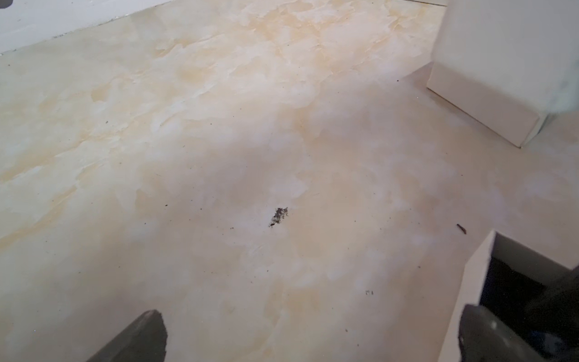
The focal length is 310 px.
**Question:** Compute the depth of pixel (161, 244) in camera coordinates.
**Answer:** About 6.6 inches

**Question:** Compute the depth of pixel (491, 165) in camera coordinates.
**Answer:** About 7.1 inches

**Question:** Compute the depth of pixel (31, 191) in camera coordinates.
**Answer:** About 7.6 inches

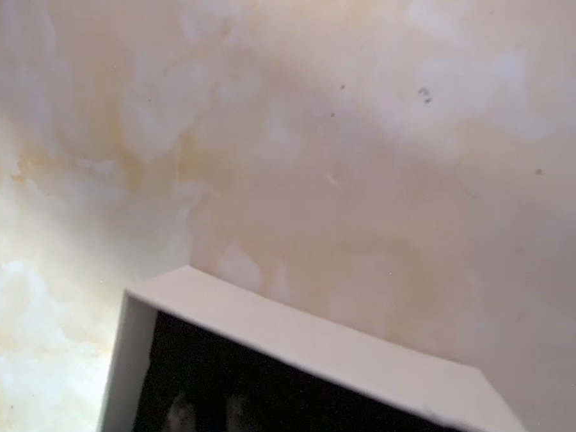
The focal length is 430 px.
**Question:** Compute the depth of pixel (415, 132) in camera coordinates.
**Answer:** About 4.3 inches

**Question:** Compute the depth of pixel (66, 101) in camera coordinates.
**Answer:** About 4.8 inches

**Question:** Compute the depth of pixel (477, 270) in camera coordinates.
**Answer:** About 4.2 inches

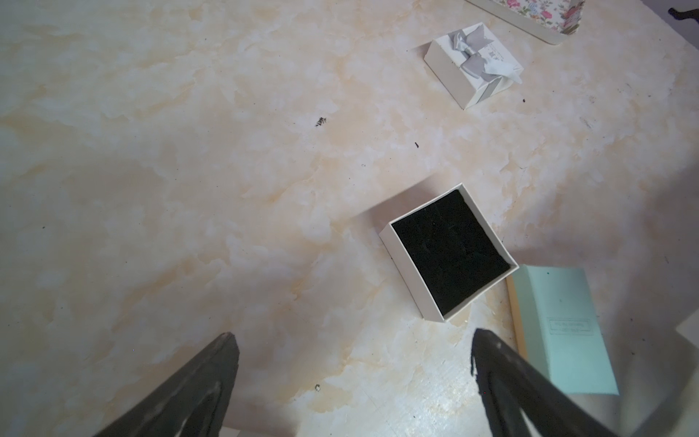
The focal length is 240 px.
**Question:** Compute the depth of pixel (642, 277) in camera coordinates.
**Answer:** About 9.0 inches

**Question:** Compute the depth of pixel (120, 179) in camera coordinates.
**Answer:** About 7.7 inches

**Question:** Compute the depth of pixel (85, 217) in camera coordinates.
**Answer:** About 7.2 inches

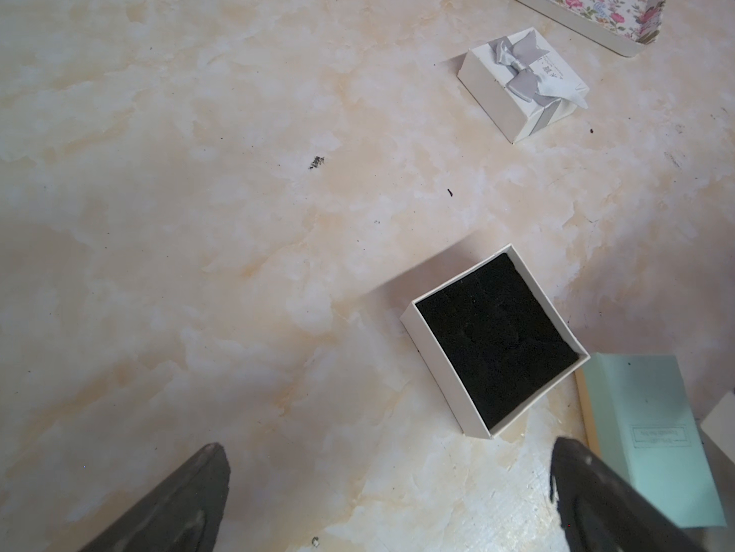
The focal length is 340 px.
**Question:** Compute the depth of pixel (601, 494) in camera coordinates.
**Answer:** About 2.9 inches

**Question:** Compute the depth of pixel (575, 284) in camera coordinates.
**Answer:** About 9.0 inches

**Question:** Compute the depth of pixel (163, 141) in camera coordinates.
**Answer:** About 9.1 inches

